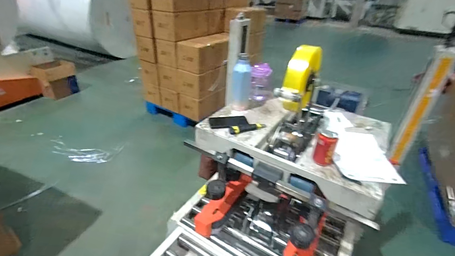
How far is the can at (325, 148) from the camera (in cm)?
80.6
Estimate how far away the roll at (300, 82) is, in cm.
82.3
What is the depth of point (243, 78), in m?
1.04
